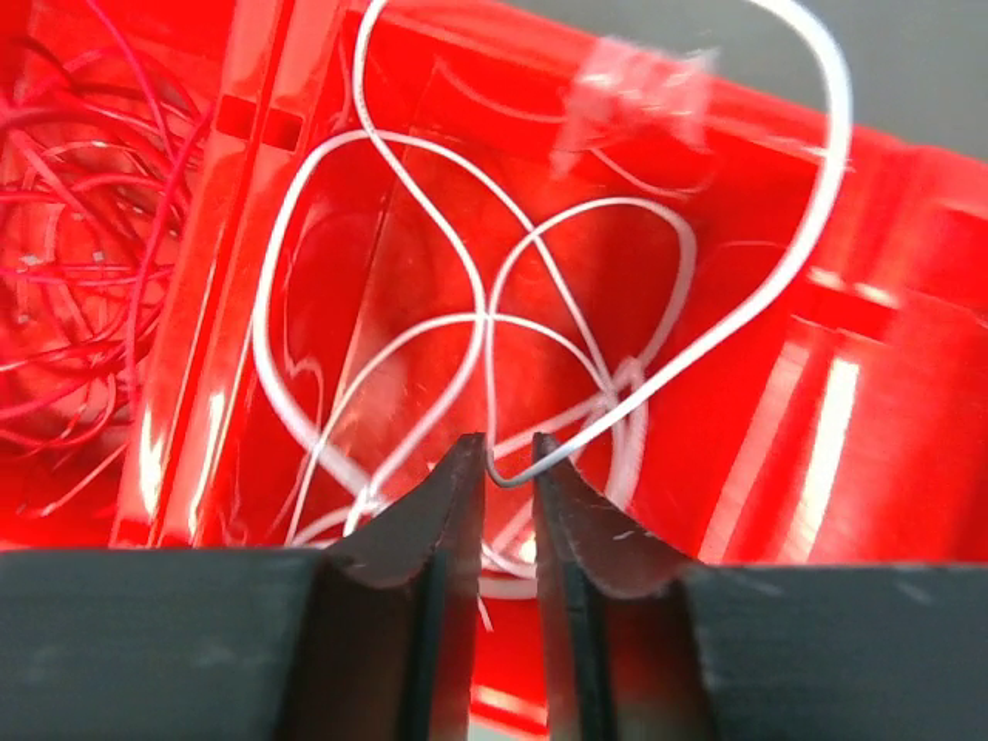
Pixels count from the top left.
| the red divided plastic tray at (825,439) lateral side | right |
